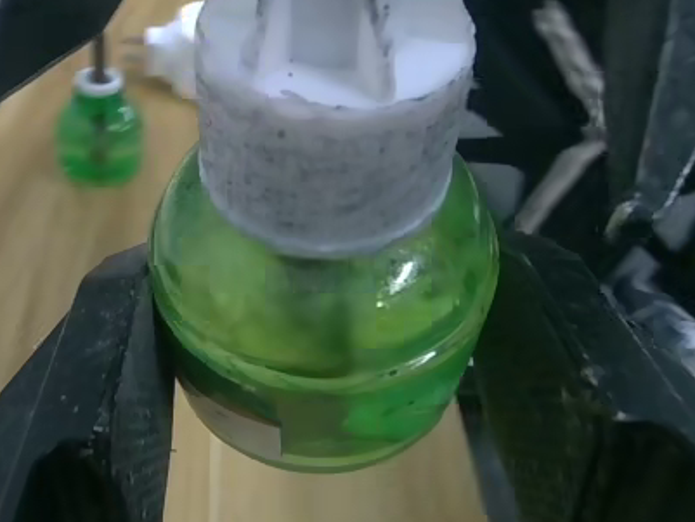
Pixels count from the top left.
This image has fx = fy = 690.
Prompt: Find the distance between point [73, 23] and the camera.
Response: The estimated depth of point [73, 23] from the camera is 7.8 cm.

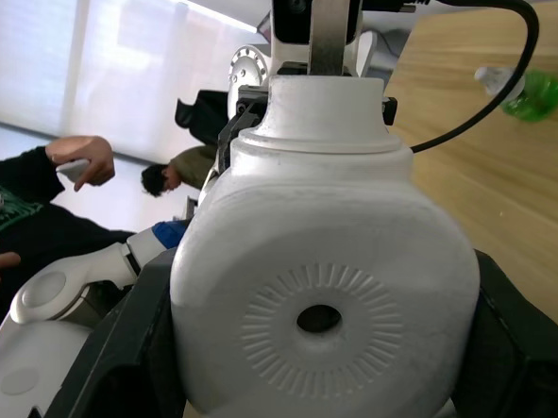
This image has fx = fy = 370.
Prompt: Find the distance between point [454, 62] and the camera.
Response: The estimated depth of point [454, 62] from the camera is 49.8 cm.

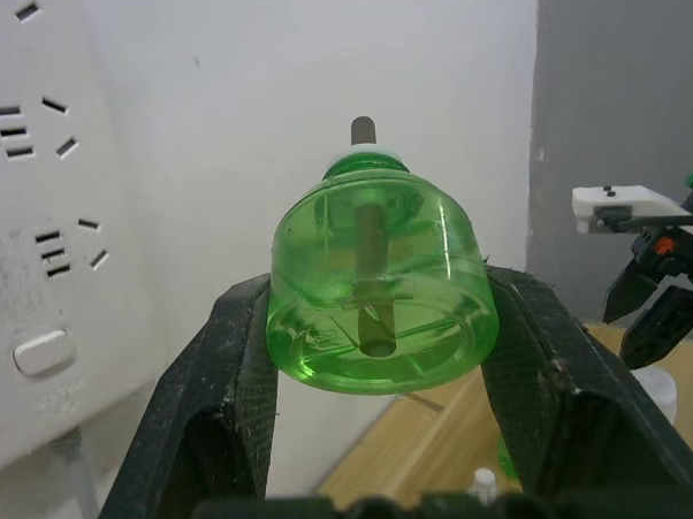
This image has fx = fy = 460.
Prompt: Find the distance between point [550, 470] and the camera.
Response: The estimated depth of point [550, 470] from the camera is 6.8 cm.

